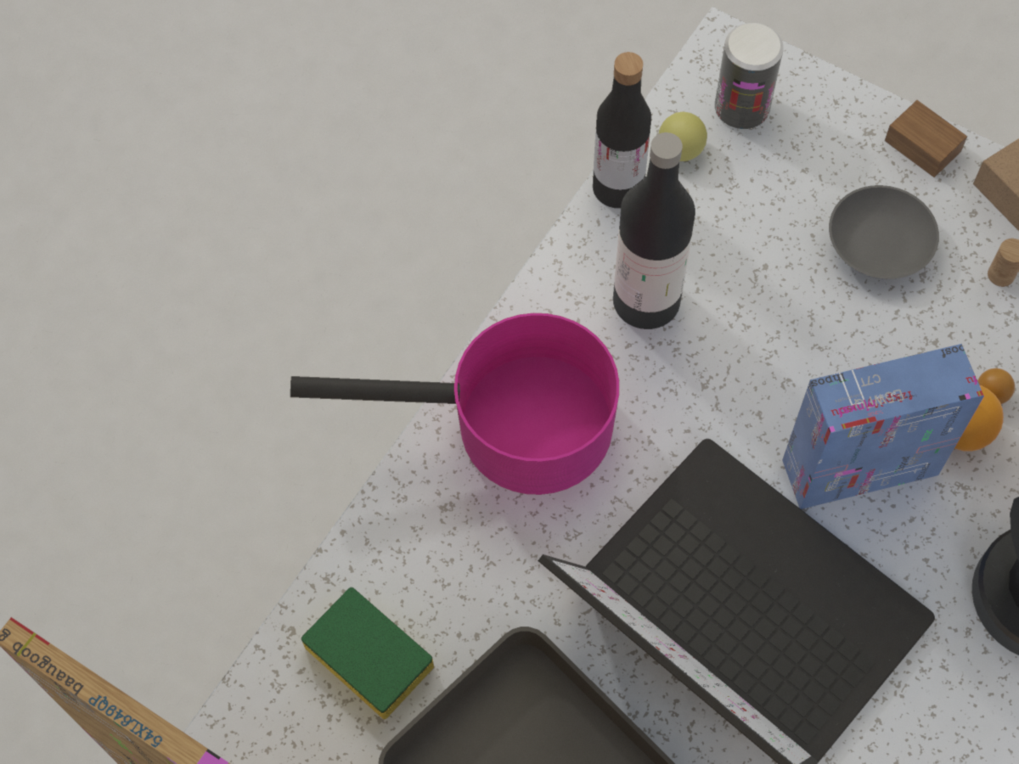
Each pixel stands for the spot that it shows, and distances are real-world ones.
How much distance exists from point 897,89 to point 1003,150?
1.265 m

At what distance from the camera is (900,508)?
5.565ft

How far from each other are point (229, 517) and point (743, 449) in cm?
120.7

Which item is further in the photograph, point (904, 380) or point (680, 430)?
point (680, 430)

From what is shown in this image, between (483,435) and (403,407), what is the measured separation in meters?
1.049

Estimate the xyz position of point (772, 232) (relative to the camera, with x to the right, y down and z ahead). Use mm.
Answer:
(300, -171, 1848)

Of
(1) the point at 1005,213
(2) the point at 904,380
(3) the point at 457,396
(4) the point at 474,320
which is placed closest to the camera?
(2) the point at 904,380

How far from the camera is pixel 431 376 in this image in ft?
9.183

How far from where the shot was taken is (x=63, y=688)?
116.5 cm

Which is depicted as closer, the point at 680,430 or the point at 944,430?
the point at 944,430

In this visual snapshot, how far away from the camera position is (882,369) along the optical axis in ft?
5.089

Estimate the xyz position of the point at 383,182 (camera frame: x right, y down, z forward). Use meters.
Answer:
(-0.232, -0.368, 2.977)

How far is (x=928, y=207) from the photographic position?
1.860 metres

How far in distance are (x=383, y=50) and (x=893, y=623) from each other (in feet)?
6.020

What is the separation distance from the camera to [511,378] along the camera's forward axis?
1.765 m

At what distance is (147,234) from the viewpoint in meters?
2.934

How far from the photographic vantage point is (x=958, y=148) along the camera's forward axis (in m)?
1.871
